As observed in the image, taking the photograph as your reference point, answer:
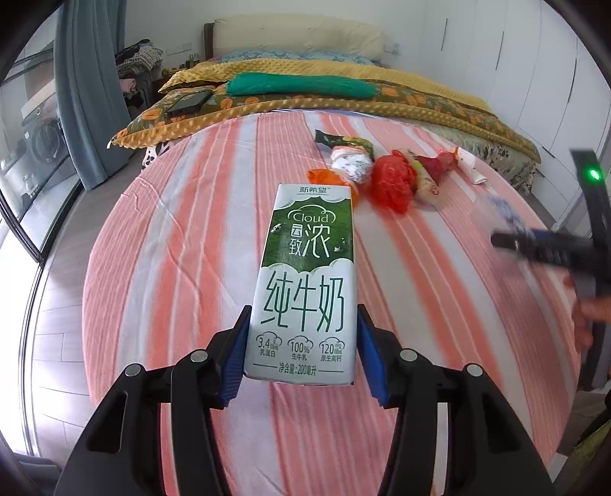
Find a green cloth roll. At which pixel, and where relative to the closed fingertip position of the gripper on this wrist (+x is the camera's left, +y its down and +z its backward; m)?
(302, 86), offset (0.006, -0.392, -0.271)

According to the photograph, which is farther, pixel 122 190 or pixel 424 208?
pixel 122 190

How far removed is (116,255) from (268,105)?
0.401 m

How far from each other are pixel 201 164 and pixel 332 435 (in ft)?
0.991

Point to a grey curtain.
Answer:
(88, 95)

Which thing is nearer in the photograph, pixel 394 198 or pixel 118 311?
pixel 118 311

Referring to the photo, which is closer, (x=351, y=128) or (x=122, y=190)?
(x=351, y=128)

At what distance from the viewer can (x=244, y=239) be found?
184mm

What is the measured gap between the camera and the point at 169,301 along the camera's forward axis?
142mm

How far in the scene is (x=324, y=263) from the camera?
0.377 feet

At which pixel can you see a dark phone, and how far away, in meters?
(189, 103), 0.361 meters

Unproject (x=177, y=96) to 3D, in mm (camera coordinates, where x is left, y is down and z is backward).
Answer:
(327, -408, -431)

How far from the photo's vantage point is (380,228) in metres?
0.202

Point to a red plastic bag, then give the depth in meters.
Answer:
(393, 183), 0.201 meters

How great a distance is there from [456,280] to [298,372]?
0.160m

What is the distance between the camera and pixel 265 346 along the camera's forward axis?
0.095 m

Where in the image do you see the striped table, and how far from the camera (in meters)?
(183, 244), 0.176 meters

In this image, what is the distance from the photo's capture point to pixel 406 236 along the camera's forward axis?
0.200m

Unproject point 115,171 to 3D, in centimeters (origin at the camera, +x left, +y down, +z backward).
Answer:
(125.5, -55.3, -109.7)

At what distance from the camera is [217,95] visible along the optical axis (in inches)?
15.25

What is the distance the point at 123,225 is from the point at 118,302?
94 mm

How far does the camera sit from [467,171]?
29.1 cm
